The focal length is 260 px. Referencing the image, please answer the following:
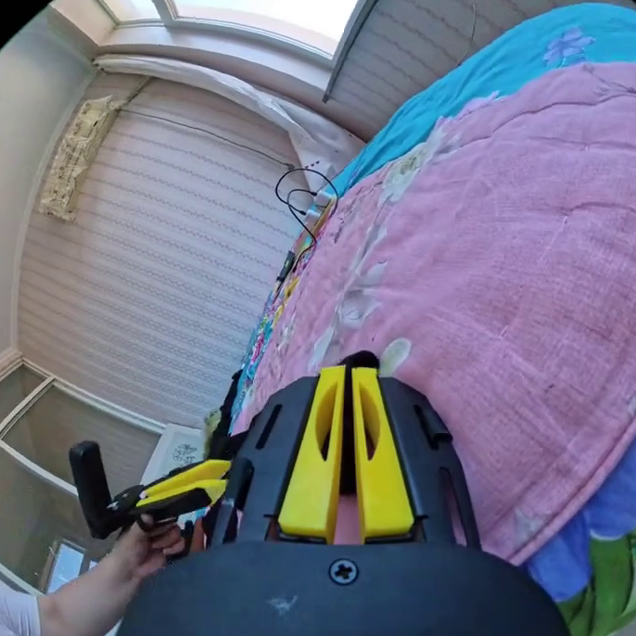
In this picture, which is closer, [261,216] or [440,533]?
[440,533]

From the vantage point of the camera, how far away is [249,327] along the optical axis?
2168mm

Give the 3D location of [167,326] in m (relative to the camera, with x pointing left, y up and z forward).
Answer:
(1.282, -0.032, 2.042)

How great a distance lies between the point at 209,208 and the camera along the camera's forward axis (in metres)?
1.945

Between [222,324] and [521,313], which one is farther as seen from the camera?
[222,324]

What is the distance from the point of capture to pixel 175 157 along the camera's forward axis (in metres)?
1.782

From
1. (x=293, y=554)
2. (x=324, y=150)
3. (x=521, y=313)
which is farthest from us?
(x=324, y=150)

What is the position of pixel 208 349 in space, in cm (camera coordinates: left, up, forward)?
(94.9, -24.8, 214.0)

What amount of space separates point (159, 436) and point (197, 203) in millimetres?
2067

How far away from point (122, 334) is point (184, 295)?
69.0cm

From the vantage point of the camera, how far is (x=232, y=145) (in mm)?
1842

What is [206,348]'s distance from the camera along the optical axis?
2.134 m

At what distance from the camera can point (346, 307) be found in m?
0.396

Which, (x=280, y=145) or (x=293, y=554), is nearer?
(x=293, y=554)

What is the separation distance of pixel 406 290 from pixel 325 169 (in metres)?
1.914

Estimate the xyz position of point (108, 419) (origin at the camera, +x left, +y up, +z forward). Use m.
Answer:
(2.005, -0.836, 1.882)

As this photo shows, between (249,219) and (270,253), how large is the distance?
0.325 m

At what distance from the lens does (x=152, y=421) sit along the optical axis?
2.096 metres

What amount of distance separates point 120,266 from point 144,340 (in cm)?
66.6

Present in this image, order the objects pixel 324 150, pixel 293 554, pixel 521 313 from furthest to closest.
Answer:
pixel 324 150 → pixel 521 313 → pixel 293 554

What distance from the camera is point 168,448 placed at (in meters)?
1.863

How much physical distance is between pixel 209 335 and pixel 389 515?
2.273 meters

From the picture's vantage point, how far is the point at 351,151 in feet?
5.785
